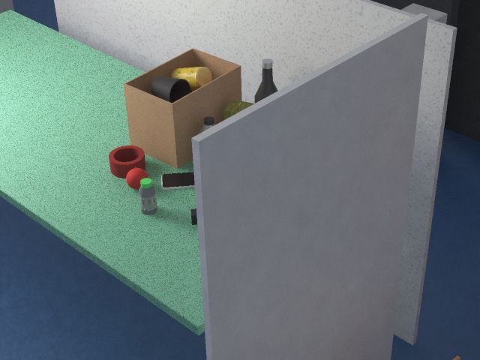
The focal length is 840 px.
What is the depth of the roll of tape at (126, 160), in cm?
244.8
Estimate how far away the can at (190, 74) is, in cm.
252.0
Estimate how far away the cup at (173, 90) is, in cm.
249.8
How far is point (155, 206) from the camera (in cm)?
230.4
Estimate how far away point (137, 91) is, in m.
2.443
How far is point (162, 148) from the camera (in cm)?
249.1
